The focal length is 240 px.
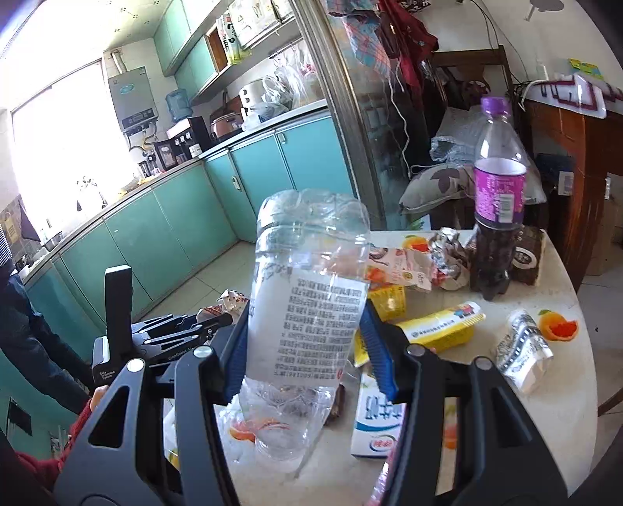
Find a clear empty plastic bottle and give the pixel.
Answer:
[312,253]

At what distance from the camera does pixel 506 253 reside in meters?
0.212

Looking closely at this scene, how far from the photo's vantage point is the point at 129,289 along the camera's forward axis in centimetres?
16.4

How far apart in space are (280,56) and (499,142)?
161.0 cm

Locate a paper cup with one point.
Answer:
[522,350]

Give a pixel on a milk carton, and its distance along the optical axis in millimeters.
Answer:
[378, 424], 154 millimeters

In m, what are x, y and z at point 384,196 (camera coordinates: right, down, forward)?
(0.209, -0.134, 0.646)

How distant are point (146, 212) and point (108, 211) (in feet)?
0.922

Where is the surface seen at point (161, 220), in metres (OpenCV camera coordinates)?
(-0.999, -0.155, 1.384)

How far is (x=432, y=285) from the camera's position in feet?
1.036

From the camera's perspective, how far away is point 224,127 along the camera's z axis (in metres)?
1.490

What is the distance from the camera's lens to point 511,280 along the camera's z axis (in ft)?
0.842

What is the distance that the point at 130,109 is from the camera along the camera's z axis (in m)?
1.309

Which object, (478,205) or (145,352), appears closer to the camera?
(145,352)

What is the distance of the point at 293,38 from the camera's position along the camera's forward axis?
3.471 ft

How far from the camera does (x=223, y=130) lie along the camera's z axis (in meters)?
1.500

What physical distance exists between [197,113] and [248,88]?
106.7cm

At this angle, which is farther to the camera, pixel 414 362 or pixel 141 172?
pixel 141 172

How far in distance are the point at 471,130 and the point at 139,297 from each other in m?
1.971

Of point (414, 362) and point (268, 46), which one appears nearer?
point (414, 362)
